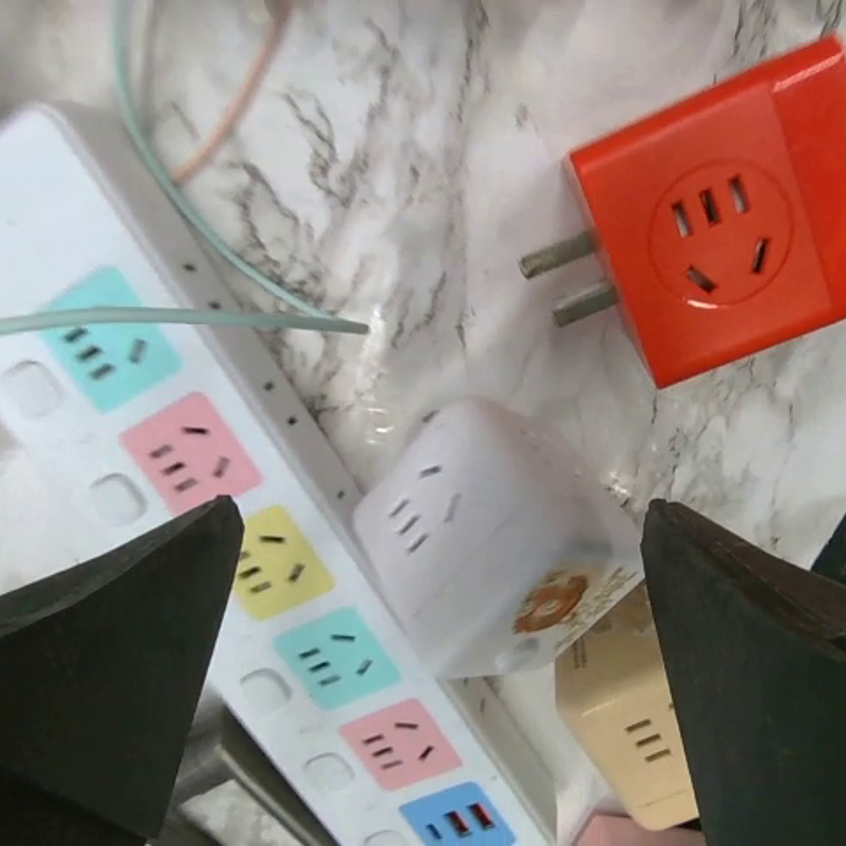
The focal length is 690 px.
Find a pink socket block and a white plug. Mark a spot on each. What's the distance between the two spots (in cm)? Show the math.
Pink socket block: pixel (189, 453), depth ≈ 21.2 cm
White plug: pixel (497, 547), depth ≈ 17.1 cm
Offset in the image plane ≈ 9.6 cm
Depth offset = 21.2 - 17.1 = 4.1 cm
Straight-line distance = sqrt(offset in the image plane^2 + depth offset^2) = sqrt(9.6^2 + 4.1^2) = 10.4 cm
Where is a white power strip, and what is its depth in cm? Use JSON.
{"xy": [148, 422], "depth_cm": 20.9}
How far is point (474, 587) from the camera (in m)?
0.172
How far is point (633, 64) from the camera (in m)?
0.193
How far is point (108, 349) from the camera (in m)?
0.202
